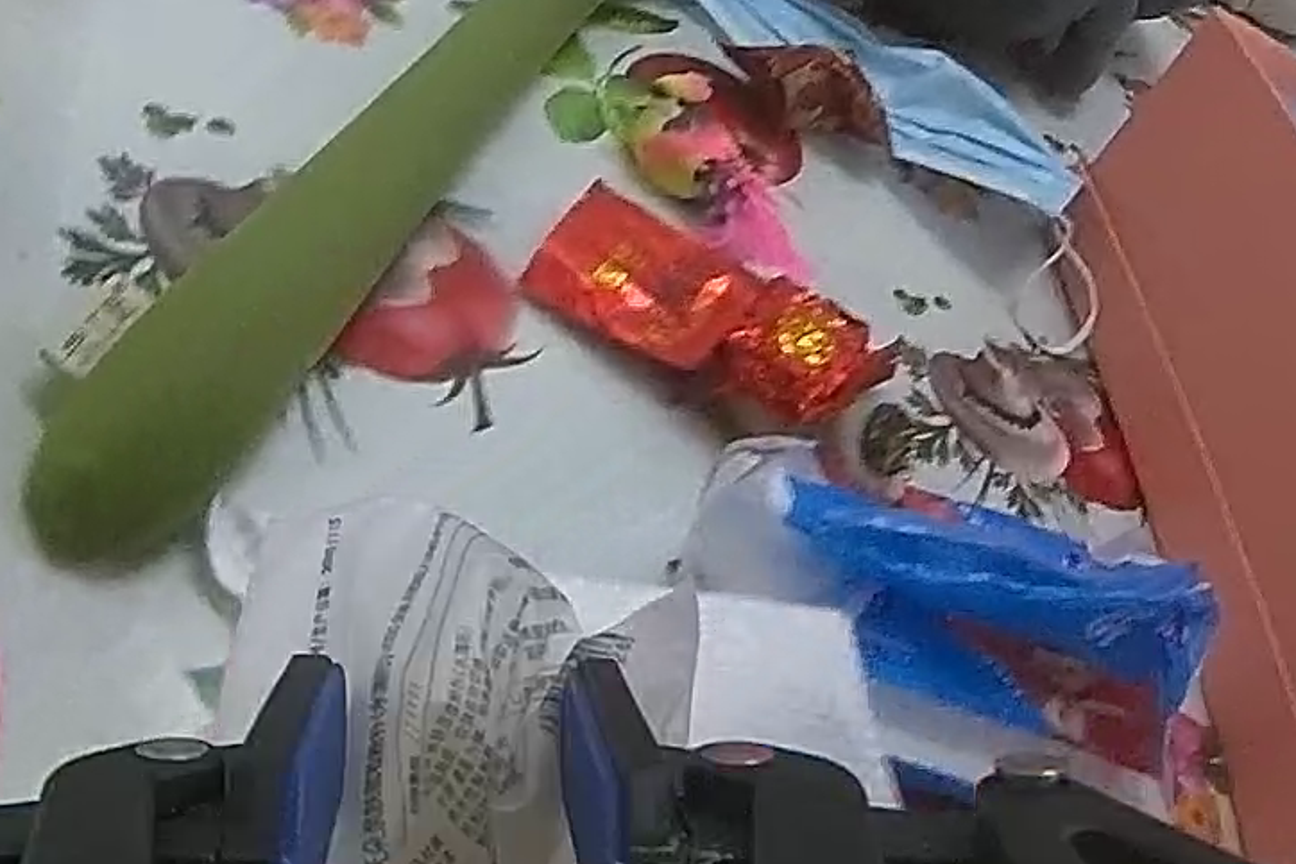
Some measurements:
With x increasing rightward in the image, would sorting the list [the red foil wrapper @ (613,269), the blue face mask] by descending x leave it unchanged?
no
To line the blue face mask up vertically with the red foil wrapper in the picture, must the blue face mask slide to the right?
no
